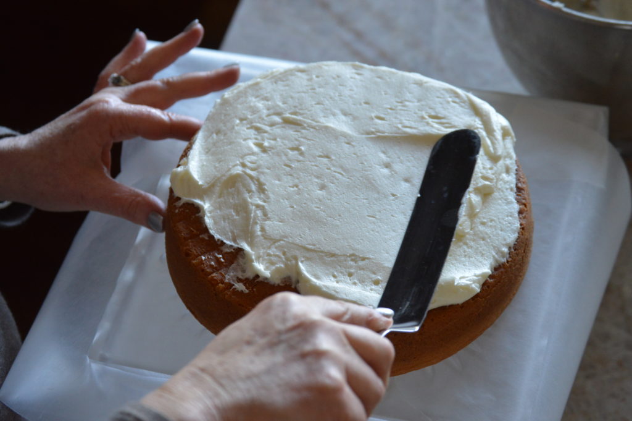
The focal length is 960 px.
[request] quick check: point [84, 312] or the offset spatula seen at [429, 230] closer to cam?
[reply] the offset spatula seen at [429, 230]
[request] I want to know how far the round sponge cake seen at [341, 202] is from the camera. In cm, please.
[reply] around 58.9 cm
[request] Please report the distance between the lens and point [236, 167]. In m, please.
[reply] around 0.604 m
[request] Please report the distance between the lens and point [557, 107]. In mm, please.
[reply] around 742 mm
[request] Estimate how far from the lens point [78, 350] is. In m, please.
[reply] around 0.633 m
